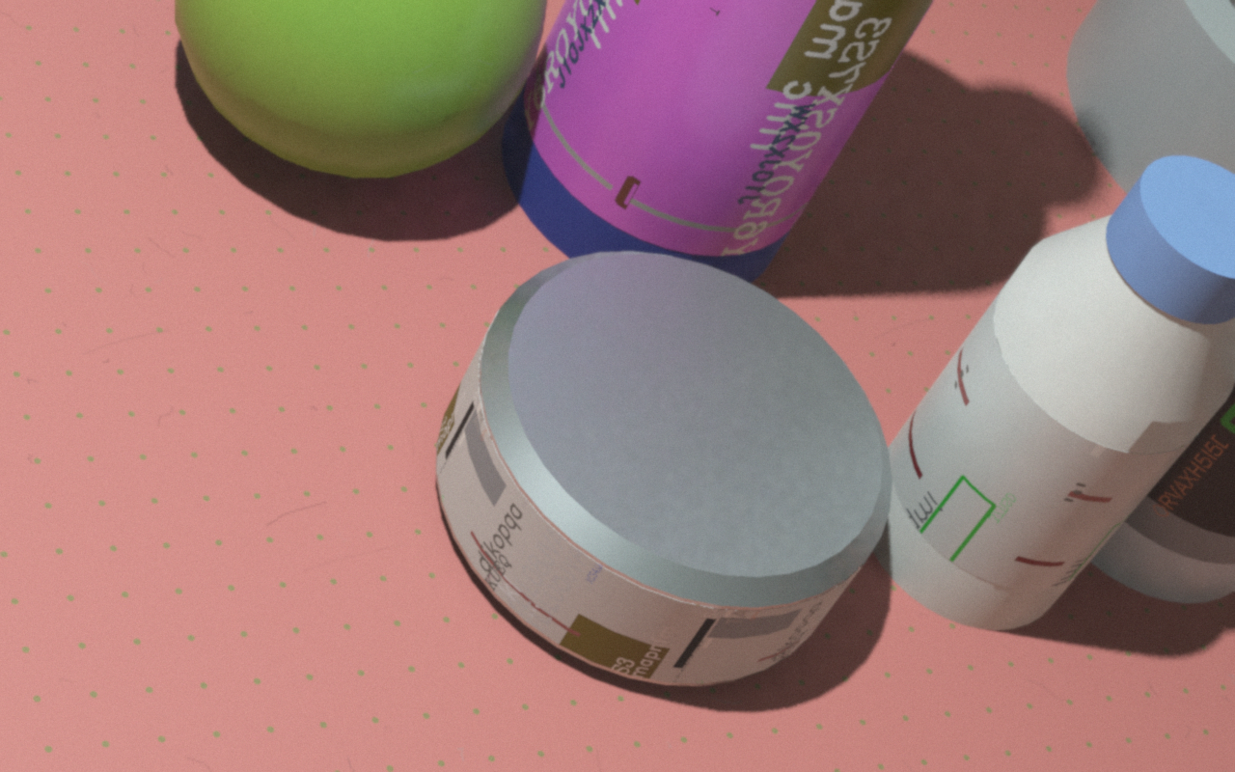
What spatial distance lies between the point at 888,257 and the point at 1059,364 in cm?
11.7

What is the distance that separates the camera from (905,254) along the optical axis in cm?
63.4

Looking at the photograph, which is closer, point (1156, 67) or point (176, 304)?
point (176, 304)

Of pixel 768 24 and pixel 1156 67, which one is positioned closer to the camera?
pixel 768 24

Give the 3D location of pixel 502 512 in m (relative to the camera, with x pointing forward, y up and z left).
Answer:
(0.512, -0.023, 0.021)

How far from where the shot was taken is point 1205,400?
0.523m

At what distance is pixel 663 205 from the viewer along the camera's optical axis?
574mm

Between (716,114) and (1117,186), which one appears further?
(1117,186)

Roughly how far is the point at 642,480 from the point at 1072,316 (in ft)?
0.282

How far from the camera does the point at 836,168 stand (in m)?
0.644

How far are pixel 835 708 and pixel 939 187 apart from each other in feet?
0.523

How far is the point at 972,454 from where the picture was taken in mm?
542

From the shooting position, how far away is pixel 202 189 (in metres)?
0.566

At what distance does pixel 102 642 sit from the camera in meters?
0.490

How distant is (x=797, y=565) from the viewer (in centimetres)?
51.3

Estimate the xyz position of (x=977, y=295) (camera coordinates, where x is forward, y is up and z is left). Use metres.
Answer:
(0.634, 0.021, -0.082)

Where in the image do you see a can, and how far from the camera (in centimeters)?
(662, 468), 51.6 centimeters

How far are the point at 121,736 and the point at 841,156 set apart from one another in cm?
24.5
